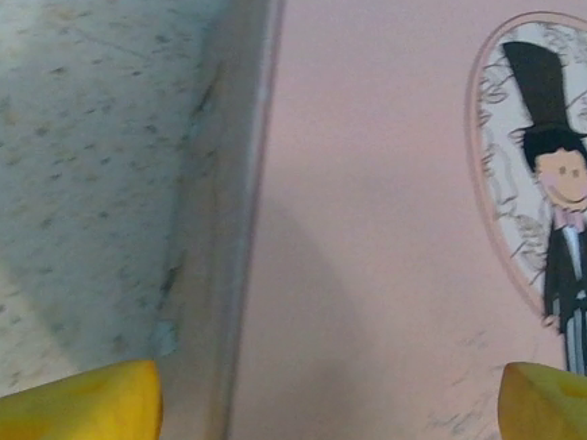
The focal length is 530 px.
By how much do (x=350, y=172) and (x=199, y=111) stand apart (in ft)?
0.301

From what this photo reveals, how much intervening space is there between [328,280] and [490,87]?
8.1 centimetres

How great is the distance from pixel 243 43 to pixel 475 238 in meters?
0.080

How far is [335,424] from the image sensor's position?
10.5cm

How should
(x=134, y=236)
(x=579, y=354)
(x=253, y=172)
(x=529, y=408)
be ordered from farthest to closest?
(x=134, y=236) > (x=579, y=354) > (x=253, y=172) > (x=529, y=408)

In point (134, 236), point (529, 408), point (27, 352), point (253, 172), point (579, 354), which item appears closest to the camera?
point (529, 408)

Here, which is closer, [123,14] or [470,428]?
[470,428]

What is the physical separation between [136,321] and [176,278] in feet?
0.079

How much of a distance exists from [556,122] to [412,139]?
0.060 metres

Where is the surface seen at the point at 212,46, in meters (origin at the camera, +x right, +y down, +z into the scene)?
(-0.030, -0.064, 0.193)

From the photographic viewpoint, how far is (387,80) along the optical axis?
13.3 cm

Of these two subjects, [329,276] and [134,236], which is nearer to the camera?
[329,276]

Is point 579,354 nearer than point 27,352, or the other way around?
point 579,354

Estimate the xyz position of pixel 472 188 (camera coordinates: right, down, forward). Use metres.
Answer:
(0.048, -0.008, 0.137)

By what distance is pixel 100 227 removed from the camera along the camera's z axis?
178 mm

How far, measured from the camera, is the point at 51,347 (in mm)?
164

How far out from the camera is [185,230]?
0.546 ft

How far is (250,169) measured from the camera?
11.2 cm

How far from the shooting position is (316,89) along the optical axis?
0.123 m

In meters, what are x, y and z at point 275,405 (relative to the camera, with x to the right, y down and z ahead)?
(-0.003, 0.035, 0.101)

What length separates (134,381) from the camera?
0.277 ft

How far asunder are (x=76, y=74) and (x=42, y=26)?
20mm

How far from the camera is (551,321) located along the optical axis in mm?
138
